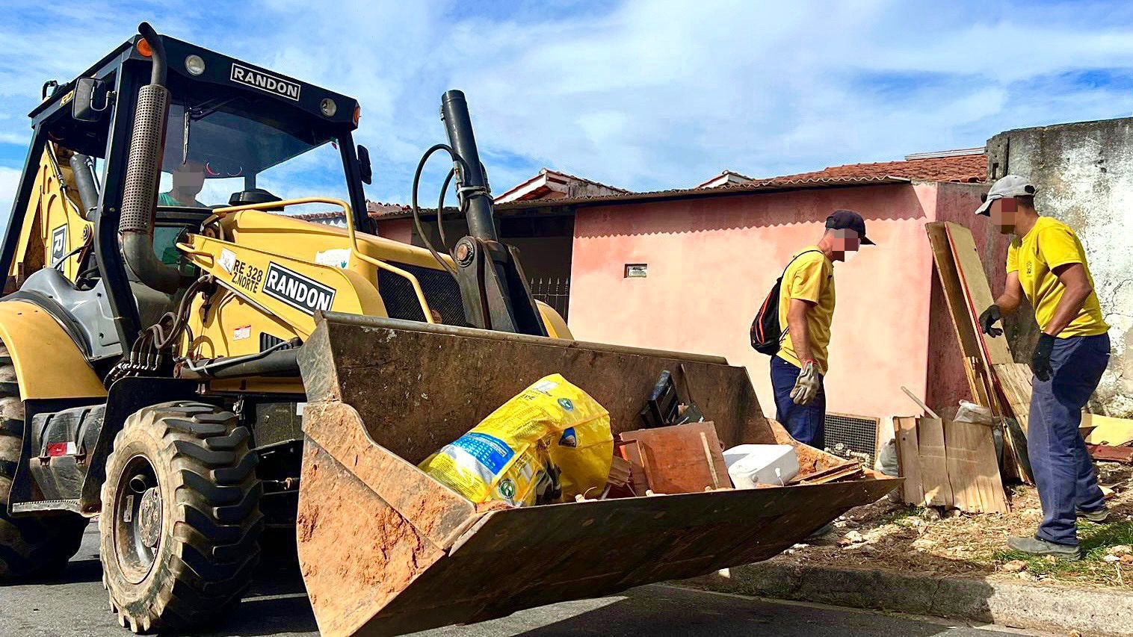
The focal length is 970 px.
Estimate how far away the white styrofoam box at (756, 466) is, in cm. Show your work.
Endpoints: (727, 468), (798, 461)
Real size: about 31.3 cm
Apparent size = sqrt((798 - 727)^2 + (468 - 461)^2) = 71 px
Depth = focal length * real size / apparent size = 970 * 31.3 / 71 = 427.6 cm
